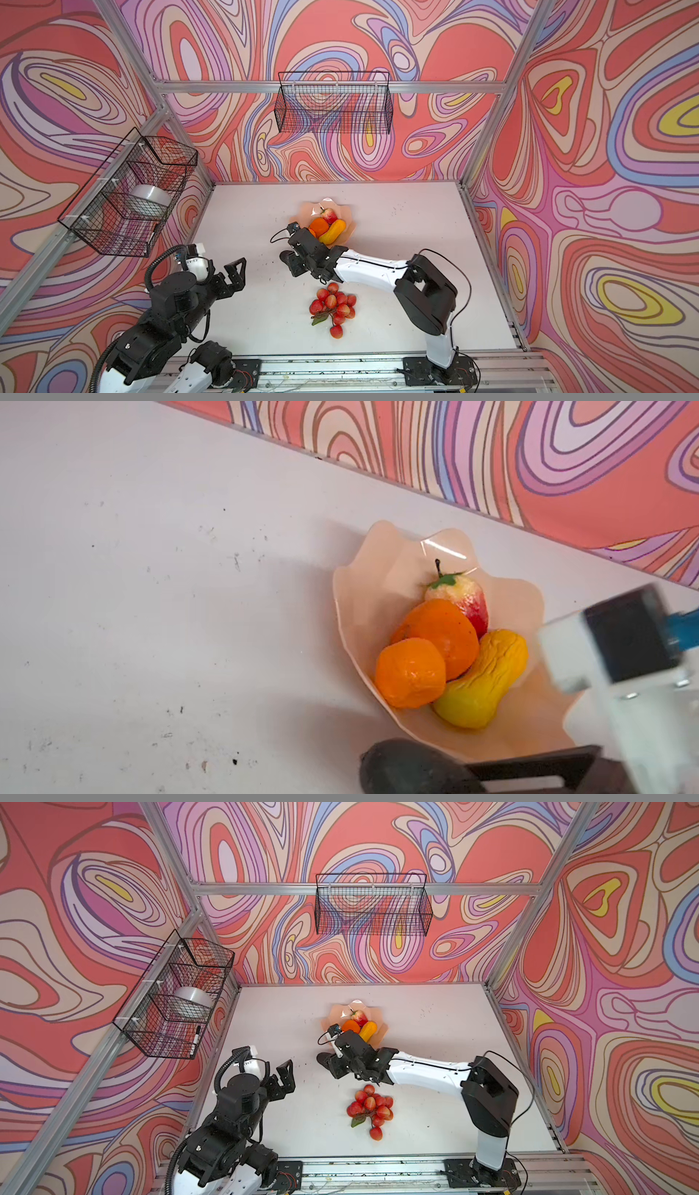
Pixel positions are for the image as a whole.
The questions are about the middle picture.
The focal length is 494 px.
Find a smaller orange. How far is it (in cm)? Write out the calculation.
Pixel: (410, 671)
Opposite edges: (378, 689), (443, 657)
Span in pixels = √((443 − 378)² + (689 − 657)²) = 72 px
Real span ≈ 6.0 cm
Depth = focal length × real span / span in pixels = 494 × 6.0 / 72 = 41.2 cm
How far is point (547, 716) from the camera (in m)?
0.457
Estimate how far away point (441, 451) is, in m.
0.672
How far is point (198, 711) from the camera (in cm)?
38.8
